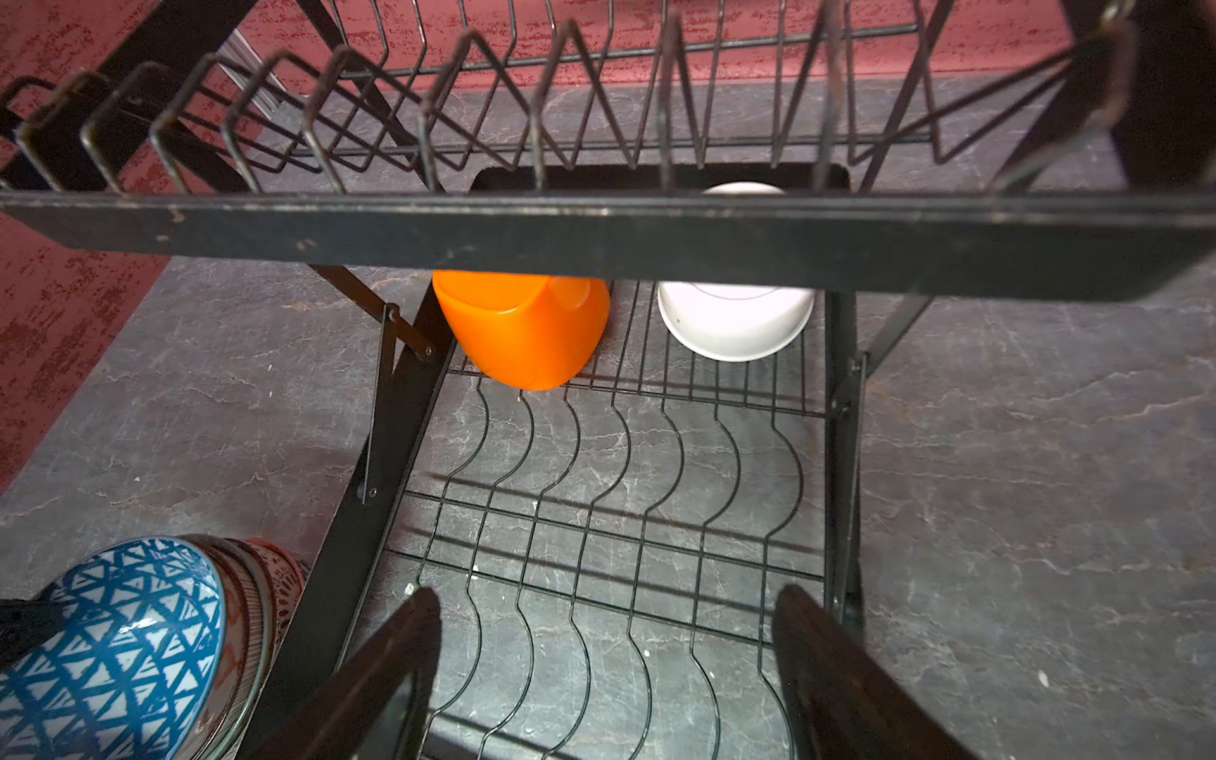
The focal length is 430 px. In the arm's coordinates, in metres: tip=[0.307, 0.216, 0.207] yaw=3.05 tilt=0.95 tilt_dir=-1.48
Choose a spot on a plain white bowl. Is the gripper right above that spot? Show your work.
Plain white bowl: at (736, 323)
Going straight down, the gripper lands at: (673, 609)
Error right in the picture ≈ 0.051 m
Error up in the picture ≈ 0.142 m
Picture right, in the arm's axes = (cos(yaw), sin(yaw)) = (cos(3.05), sin(3.05)) = (-0.996, 0.091)
Picture up, in the arm's axes = (-sin(yaw), cos(yaw)) = (-0.091, -0.996)
Move = error right × picture right + error up × picture up = 0.051 × (-0.996, 0.091) + 0.142 × (-0.091, -0.996) = (-0.064, -0.137) m
Target = tip + move = (0.307, 0.216) + (-0.064, -0.137) = (0.243, 0.079) m
Distance to move = √((-0.064)² + (-0.137)²) = 0.151 m
Lined up (within 0.02 m)? 0.151 ≥ 0.02, so no
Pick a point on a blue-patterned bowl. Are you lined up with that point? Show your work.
Blue-patterned bowl: at (107, 692)
Going straight down, the gripper lands at: (673, 609)
Error right in the picture ≈ -0.246 m
Error up in the picture ≈ -0.035 m
Picture right, in the arm's axes = (cos(yaw), sin(yaw)) = (cos(3.05), sin(3.05)) = (-0.996, 0.091)
Picture up, in the arm's axes = (-sin(yaw), cos(yaw)) = (-0.091, -0.996)
Move = error right × picture right + error up × picture up = -0.246 × (-0.996, 0.091) + (-0.035) × (-0.091, -0.996) = (0.248, 0.012) m
Target = tip + move = (0.307, 0.216) + (0.248, 0.012) = (0.555, 0.228) m
Distance to move = √(0.248² + 0.012²) = 0.248 m
Lined up (within 0.02 m)? 0.248 ≥ 0.02, so no
